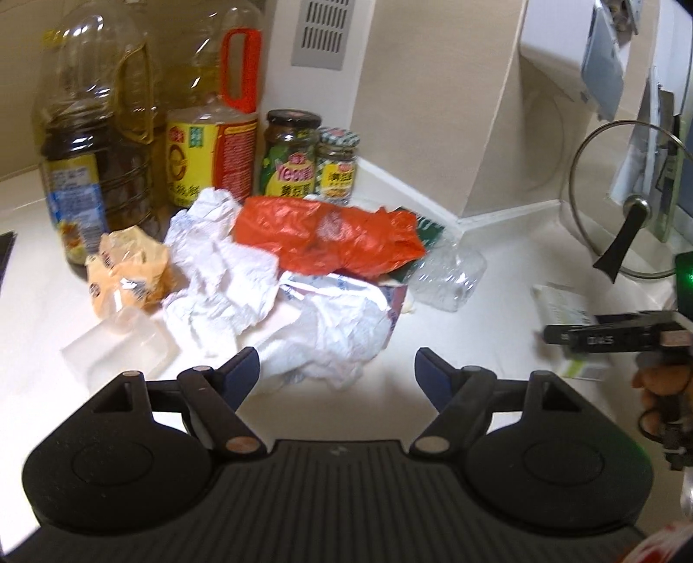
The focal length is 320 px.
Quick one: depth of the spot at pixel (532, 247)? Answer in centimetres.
roughly 47.1 cm
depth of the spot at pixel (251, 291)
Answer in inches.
roughly 9.3 in
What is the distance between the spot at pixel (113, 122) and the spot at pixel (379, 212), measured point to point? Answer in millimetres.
roughly 238 mm
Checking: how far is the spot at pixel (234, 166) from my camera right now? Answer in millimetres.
roughly 321 mm
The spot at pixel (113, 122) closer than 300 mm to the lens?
yes
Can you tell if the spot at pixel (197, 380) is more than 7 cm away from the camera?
yes
